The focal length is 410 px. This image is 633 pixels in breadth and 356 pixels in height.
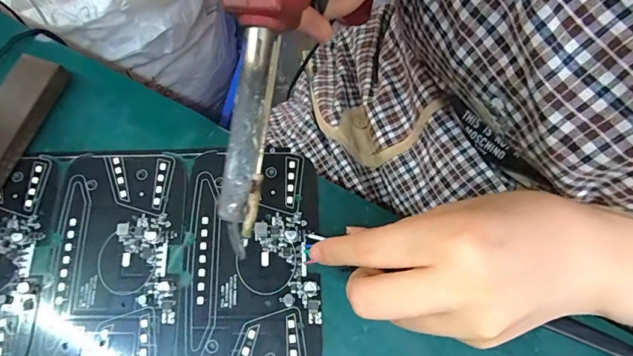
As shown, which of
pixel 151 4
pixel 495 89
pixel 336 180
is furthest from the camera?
pixel 151 4

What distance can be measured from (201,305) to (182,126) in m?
0.112

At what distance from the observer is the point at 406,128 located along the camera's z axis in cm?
33.3

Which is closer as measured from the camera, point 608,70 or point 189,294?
point 608,70

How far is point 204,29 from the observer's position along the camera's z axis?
77.8 cm

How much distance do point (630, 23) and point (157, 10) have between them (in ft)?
2.125

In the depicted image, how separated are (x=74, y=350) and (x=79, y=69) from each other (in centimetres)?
18.2

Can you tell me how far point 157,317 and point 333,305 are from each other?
0.097 metres

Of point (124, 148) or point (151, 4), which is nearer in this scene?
point (124, 148)

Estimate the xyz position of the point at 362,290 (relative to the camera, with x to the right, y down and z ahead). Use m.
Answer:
(0.019, 0.050, 0.182)

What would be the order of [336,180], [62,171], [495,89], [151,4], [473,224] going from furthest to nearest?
[151,4]
[336,180]
[62,171]
[495,89]
[473,224]

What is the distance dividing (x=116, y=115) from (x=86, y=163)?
38 millimetres

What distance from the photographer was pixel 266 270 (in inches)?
8.90

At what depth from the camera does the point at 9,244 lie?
8.72 inches

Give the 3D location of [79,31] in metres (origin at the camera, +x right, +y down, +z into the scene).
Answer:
(-0.360, -0.222, 0.582)

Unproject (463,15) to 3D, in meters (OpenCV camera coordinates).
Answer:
(0.071, -0.079, 0.207)

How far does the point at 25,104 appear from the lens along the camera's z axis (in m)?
0.238

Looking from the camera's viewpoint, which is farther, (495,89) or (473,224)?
(495,89)

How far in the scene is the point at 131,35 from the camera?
24.91 inches

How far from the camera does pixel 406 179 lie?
1.071 feet

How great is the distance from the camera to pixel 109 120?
256 millimetres

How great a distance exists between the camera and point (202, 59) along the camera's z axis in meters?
0.791
